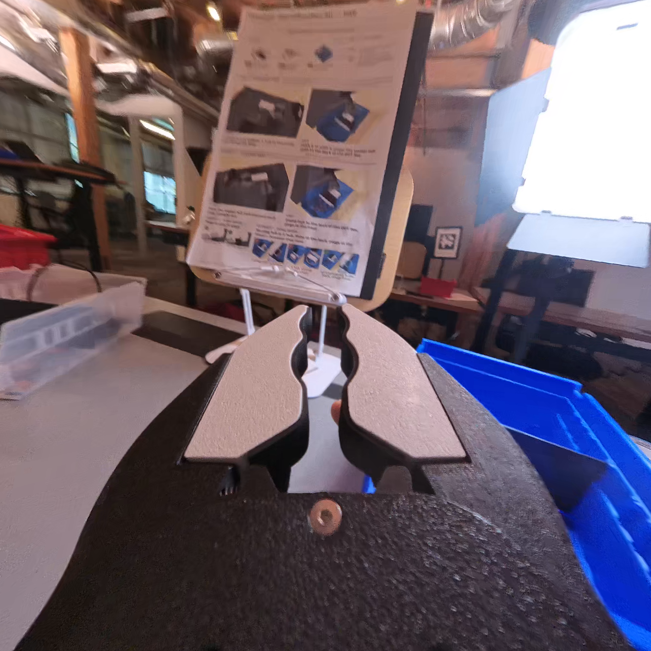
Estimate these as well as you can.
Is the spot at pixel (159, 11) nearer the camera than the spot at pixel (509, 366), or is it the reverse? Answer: The spot at pixel (509, 366).
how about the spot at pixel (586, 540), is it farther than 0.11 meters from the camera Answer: Yes.
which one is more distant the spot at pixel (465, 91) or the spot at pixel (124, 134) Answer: The spot at pixel (124, 134).
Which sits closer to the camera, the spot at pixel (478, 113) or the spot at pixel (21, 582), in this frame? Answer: The spot at pixel (21, 582).
